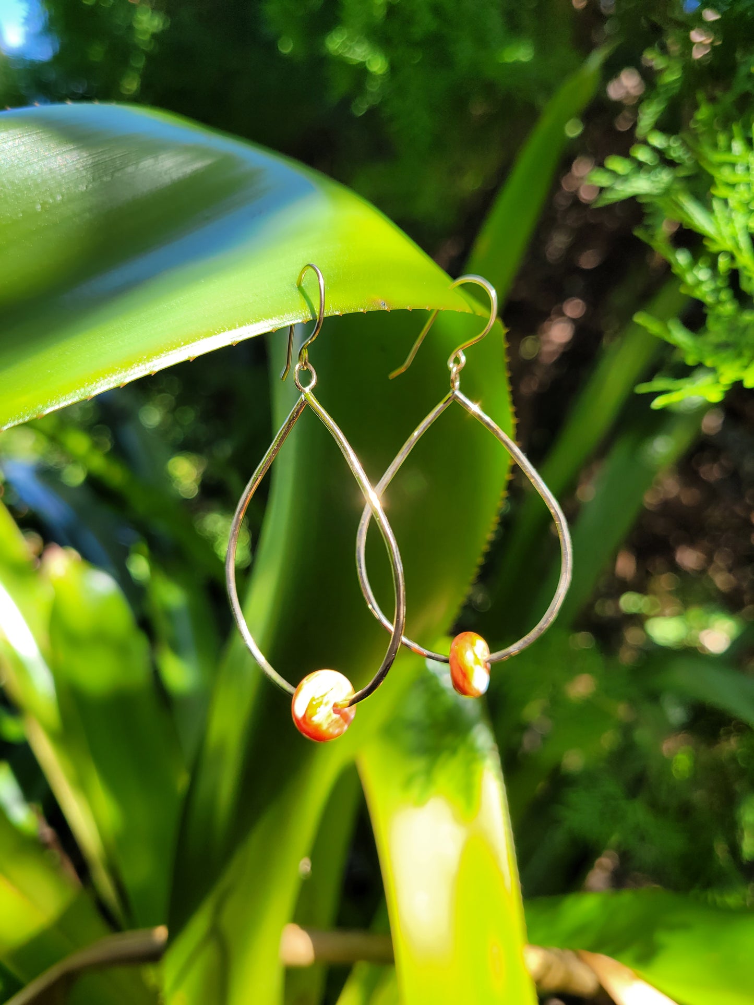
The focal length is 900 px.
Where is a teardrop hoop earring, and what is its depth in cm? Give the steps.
Location: (326, 685)
Endpoints: (301, 270), (330, 737)
Span in pixels = √((330 - 301)² + (737 - 270)²) = 468 px
Physical span ≈ 6.1 cm
Distance from the camera = focal length × physical span / span in pixels = 900 × 6.1 / 468 = 11.7 cm
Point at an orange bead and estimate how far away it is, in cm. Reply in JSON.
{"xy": [323, 705], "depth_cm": 11.7}
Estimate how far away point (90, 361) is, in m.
0.084
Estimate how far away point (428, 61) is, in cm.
17.7
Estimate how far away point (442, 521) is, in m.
0.130
